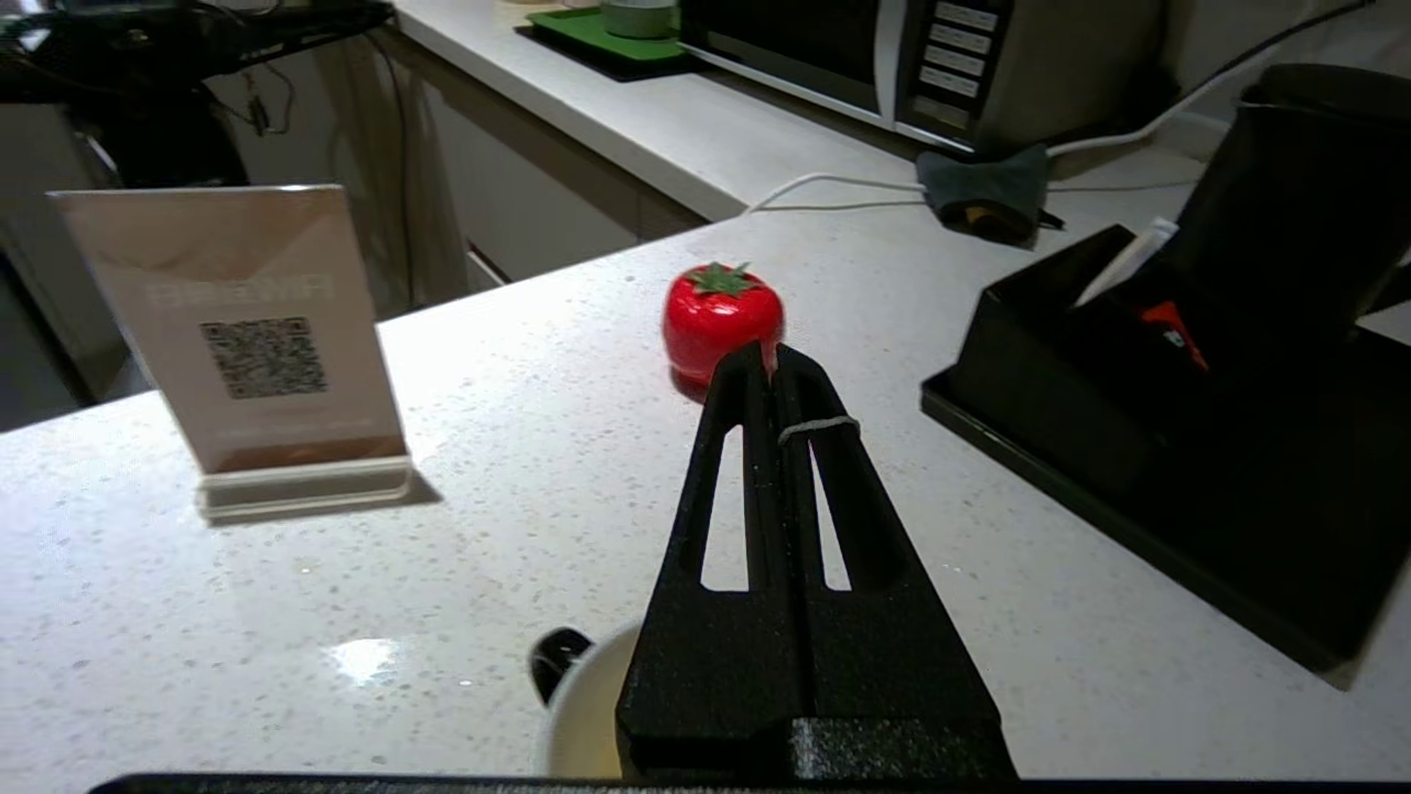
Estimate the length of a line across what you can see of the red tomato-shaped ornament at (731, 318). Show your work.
Real size ≈ 7.3 cm
Edges: (662, 333), (782, 308)
Size in the image = √((782 − 662)² + (333 − 308)²) = 123 px
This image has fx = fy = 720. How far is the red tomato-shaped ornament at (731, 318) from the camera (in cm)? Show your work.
Depth = focal length × real size ÷ size in the image = 720 × 7.3 ÷ 123 = 42.7 cm
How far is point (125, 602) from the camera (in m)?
0.31
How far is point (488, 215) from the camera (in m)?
1.23
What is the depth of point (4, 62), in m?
0.87
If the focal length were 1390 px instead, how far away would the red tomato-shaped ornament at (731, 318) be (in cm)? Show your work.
Depth = focal length × real size ÷ size in the image = 1390 × 7.3 ÷ 123 = 82.5 cm
